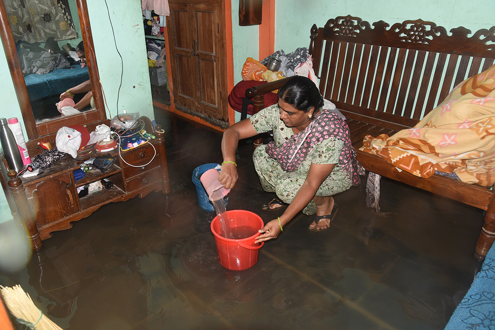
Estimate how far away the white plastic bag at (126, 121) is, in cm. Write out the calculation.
Opposite edges: (110, 121), (138, 119)
Physical size: about 26.6 cm
Size in pixels = sqrt((138 - 110)^2 + (121 - 119)^2) = 28 px
Focal length: about 330 px
Depth = focal length * physical size / size in pixels = 330 * 26.6 / 28 = 313.5 cm
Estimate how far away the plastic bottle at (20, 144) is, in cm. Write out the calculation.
Opposite edges: (11, 117), (29, 163)
Physical size: about 37.9 cm
Size in pixels = sqrt((29 - 11)^2 + (163 - 117)^2) = 49 px
Depth = focal length * physical size / size in pixels = 330 * 37.9 / 49 = 255.2 cm
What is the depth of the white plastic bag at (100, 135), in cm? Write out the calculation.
Opposite edges: (87, 143), (110, 132)
Physical size: about 22.3 cm
Size in pixels = sqrt((110 - 87)^2 + (143 - 132)^2) = 25 px
Depth = focal length * physical size / size in pixels = 330 * 22.3 / 25 = 294.4 cm
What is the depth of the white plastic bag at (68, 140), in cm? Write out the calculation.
Opposite edges: (71, 128), (64, 152)
Physical size: about 20.4 cm
Size in pixels = sqrt((71 - 64)^2 + (152 - 128)^2) = 25 px
Depth = focal length * physical size / size in pixels = 330 * 20.4 / 25 = 269.3 cm
